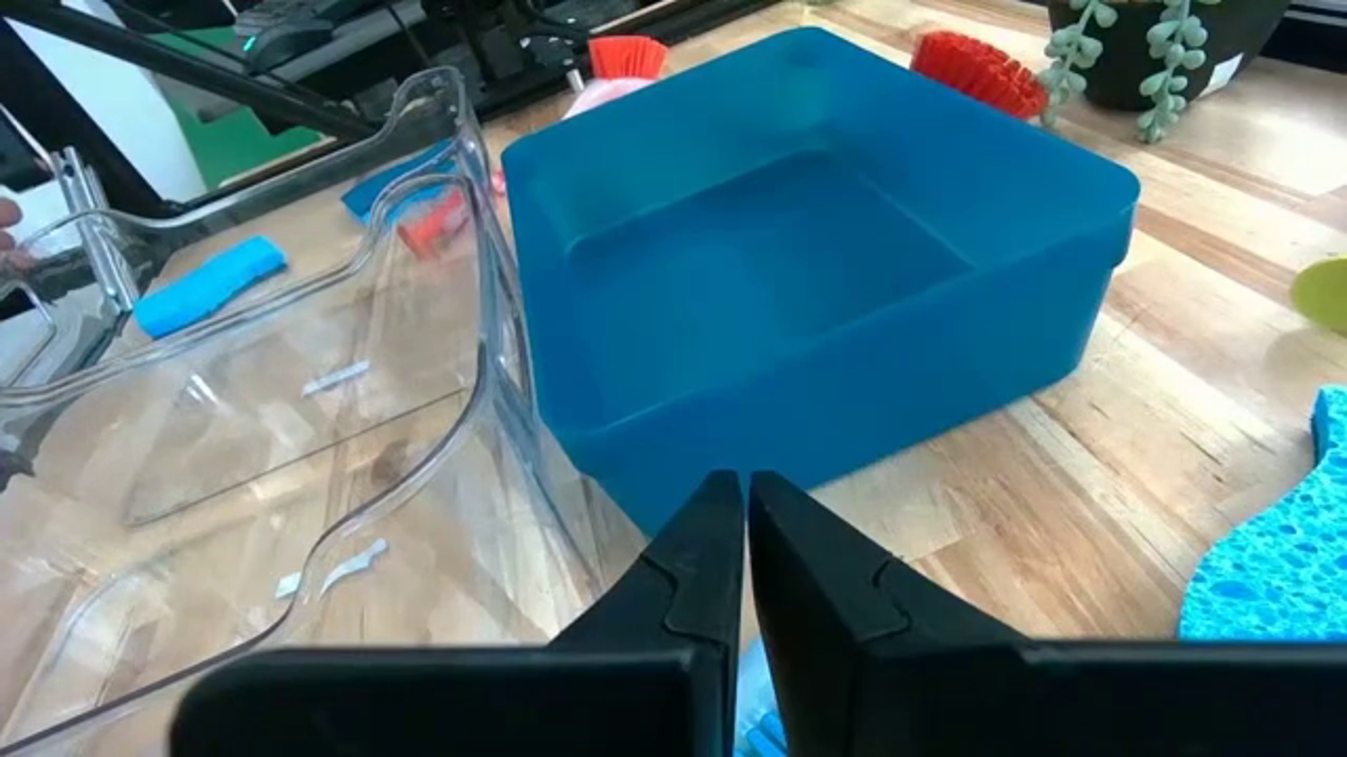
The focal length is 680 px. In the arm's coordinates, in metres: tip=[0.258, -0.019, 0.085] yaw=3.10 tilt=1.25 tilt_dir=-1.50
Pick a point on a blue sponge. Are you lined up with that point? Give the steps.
Blue sponge: pixel (1270, 581)
Where the gripper would land if lowered vertically: (853, 741)
Offset right in the picture ≈ 0.106 m
Offset up in the picture ≈ 0.022 m
Picture right, in the arm's axes = (cos(yaw), sin(yaw)) = (cos(3.10), sin(3.10)) = (-0.999, 0.042)
Picture up, in the arm's axes = (-sin(yaw), cos(yaw)) = (-0.042, -0.999)
Move = offset right * picture right + offset up * picture up = 0.106 * (-0.999, 0.042) + 0.022 * (-0.042, -0.999) = (-0.107, -0.018) m
New position = tip + move = (0.258, -0.019) + (-0.107, -0.018) = (0.151, -0.037) m
Length of the move = sqrt((-0.107)^2 + (-0.018)^2) = 0.109 m
Lined up (within 0.02 m)? 0.109 >= 0.02, so no
